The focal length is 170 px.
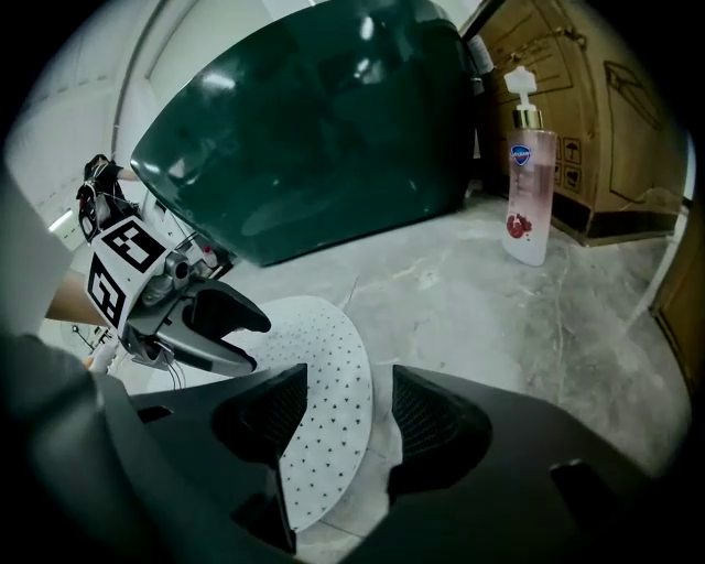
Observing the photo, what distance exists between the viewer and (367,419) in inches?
4.70

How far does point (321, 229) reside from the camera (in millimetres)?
402

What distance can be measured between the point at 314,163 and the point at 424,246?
0.270 meters

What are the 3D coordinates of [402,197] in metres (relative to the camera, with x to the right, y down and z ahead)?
(0.113, -0.190, 0.333)

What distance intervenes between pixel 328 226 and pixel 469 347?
37.0 cm

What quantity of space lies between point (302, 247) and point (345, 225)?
0.140 metres

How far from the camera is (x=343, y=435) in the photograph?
0.113 m

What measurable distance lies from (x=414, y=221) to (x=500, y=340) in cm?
34.4

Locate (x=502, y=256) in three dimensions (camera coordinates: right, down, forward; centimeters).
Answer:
(23.3, -4.3, 20.3)

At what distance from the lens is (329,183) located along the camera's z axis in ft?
1.036

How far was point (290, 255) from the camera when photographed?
47.1cm

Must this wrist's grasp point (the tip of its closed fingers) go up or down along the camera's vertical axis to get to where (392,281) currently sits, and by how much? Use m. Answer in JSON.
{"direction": "up", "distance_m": 0.057}

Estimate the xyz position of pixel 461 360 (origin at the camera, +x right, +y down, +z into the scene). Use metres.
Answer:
(0.102, 0.071, 0.131)

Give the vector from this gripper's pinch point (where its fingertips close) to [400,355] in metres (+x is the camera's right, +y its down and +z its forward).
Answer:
(0.057, 0.020, 0.053)

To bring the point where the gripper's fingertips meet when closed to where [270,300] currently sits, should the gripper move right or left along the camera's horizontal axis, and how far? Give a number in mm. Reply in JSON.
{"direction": "left", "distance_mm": 170}

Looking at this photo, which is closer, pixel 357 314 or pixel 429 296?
pixel 429 296

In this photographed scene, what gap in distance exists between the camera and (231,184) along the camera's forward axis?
30.3 centimetres

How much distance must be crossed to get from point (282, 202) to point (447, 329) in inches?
15.67

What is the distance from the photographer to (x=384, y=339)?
18.1cm

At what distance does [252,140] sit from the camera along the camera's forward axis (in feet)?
0.784

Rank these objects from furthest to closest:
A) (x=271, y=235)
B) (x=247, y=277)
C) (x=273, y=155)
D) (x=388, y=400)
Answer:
1. (x=247, y=277)
2. (x=271, y=235)
3. (x=273, y=155)
4. (x=388, y=400)

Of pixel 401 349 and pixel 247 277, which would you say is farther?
pixel 247 277

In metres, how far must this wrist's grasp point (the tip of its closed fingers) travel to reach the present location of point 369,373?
0.064

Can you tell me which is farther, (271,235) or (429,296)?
(271,235)

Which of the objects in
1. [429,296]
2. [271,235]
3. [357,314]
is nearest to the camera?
[429,296]

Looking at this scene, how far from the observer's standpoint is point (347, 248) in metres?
0.406

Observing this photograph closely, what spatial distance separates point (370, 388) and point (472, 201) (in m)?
0.539
